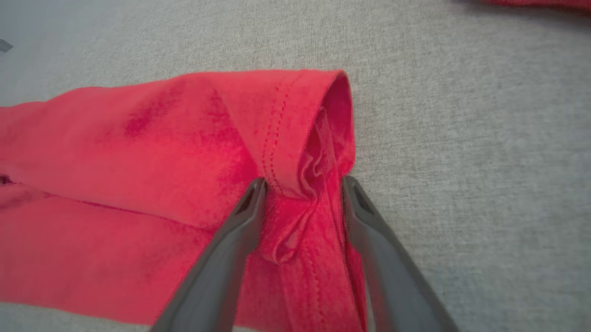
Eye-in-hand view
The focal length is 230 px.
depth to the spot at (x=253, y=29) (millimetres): 141
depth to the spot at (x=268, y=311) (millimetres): 89
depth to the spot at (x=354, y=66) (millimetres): 111
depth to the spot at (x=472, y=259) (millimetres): 76
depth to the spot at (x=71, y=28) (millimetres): 249
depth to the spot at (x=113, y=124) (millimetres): 131
